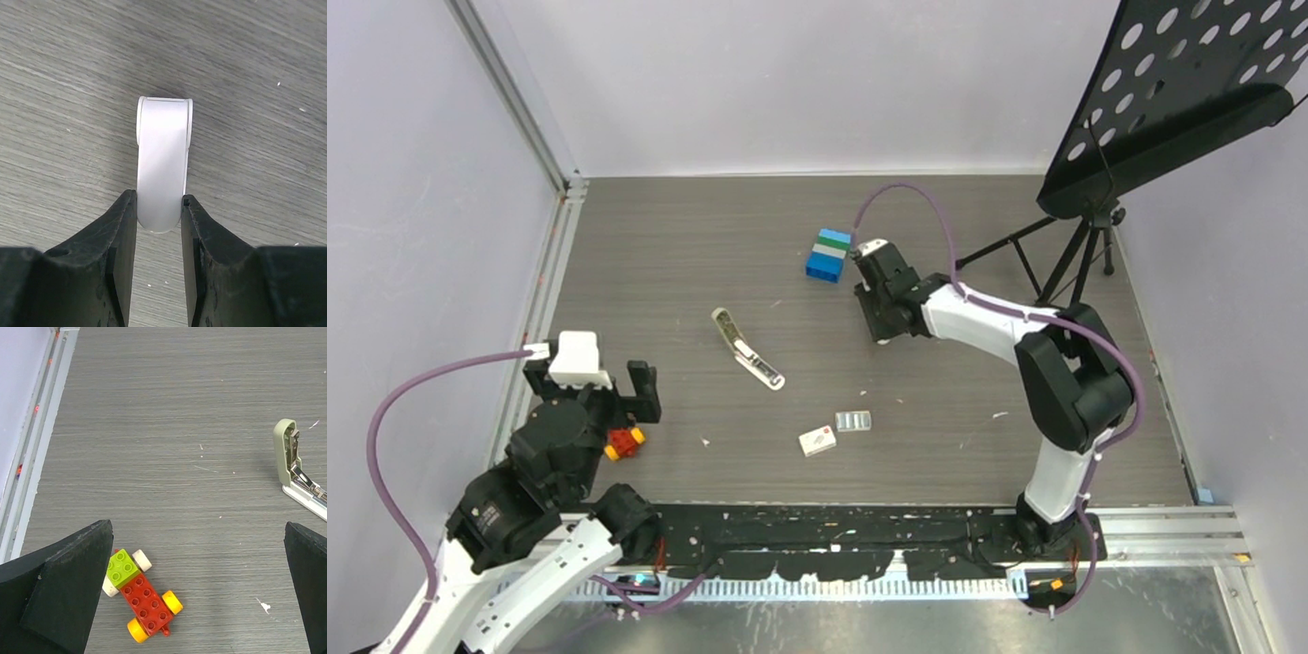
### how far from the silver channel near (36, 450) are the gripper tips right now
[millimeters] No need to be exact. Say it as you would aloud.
Four hundred twenty-eight millimetres.

